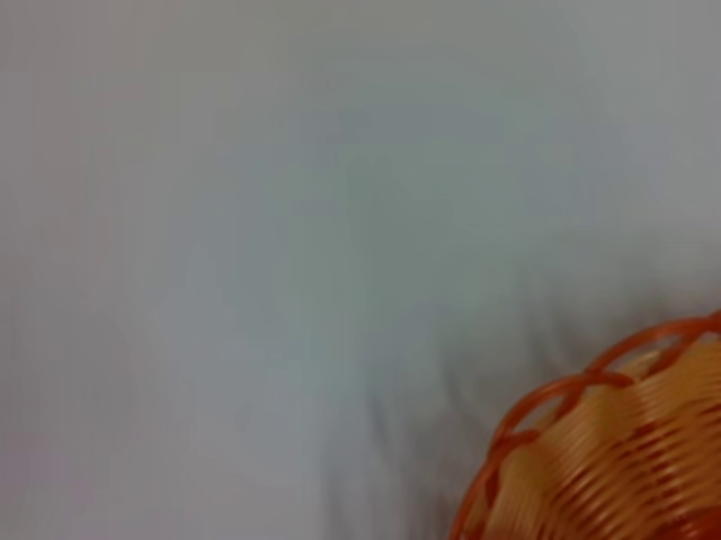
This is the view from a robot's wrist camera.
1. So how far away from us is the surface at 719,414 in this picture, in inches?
approx. 6.9 inches
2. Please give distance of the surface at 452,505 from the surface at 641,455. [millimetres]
approx. 51 millimetres
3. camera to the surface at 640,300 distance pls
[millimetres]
approx. 189 millimetres
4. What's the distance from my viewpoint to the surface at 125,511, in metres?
approx. 0.196 metres
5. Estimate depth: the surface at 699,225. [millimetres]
approx. 188 millimetres
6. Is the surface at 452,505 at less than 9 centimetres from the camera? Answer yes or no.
no
